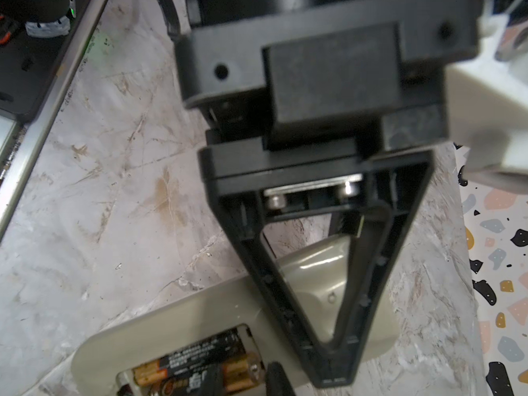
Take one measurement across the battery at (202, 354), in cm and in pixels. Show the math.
Physical size: about 4.5 cm
Edges: (135, 381), (240, 339)
Apparent size = sqrt((240 - 135)^2 + (381 - 339)^2) = 113 px
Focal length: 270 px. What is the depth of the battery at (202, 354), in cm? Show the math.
Distance = focal length * physical size / apparent size = 270 * 4.5 / 113 = 10.8 cm
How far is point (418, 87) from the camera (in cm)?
6.6
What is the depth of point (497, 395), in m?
0.486
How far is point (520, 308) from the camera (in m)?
0.490
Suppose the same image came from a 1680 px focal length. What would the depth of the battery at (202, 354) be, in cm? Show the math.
Distance = focal length * physical size / apparent size = 1680 * 4.5 / 113 = 66.9 cm
